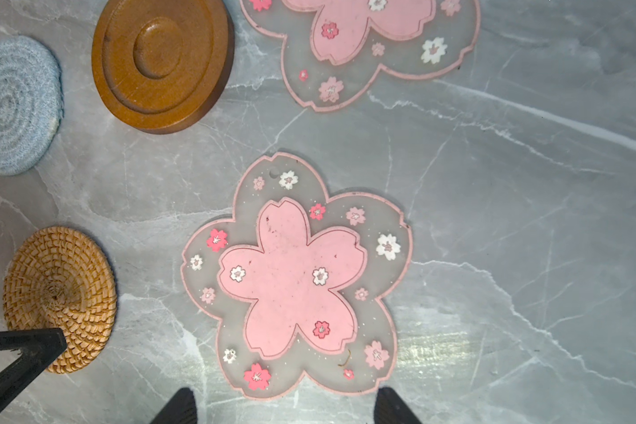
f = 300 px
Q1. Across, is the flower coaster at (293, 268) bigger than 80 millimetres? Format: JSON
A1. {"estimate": true}

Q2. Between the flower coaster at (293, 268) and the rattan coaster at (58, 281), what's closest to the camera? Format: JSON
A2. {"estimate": "flower coaster"}

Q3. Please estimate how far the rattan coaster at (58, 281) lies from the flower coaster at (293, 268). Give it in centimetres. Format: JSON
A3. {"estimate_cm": 19.0}

